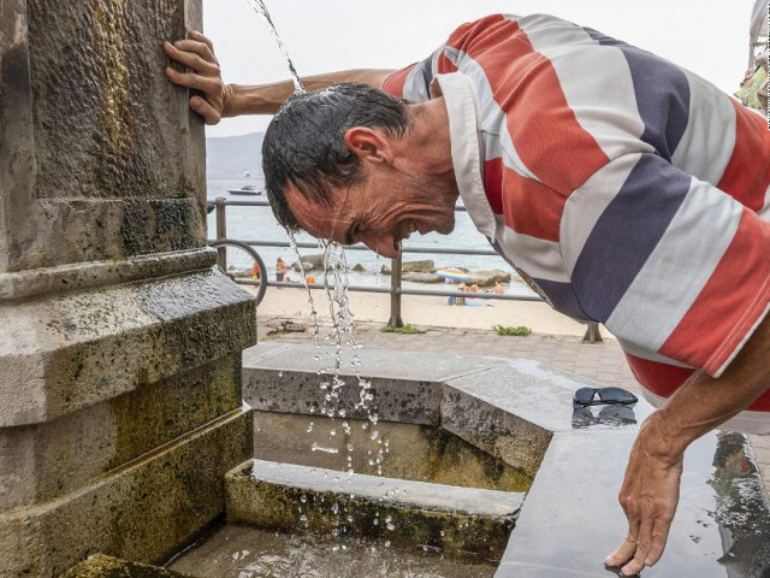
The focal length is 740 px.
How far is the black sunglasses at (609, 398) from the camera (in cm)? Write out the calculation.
Edge pixels: (573, 398), (637, 398)
Actual size ≈ 23.4 cm
Apparent size = 637 − 573 = 64 px
Depth = focal length × actual size / apparent size = 740 × 23.4 / 64 = 270.6 cm
